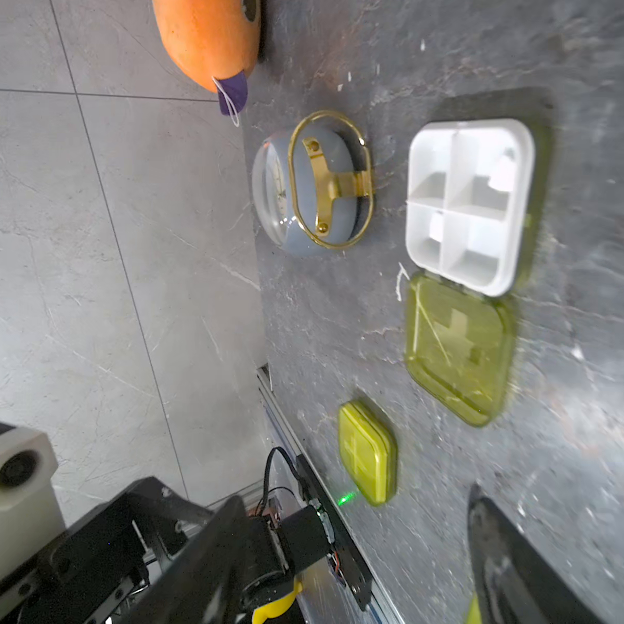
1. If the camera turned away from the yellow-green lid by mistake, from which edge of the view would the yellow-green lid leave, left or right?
right
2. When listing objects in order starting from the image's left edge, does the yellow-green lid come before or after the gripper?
after
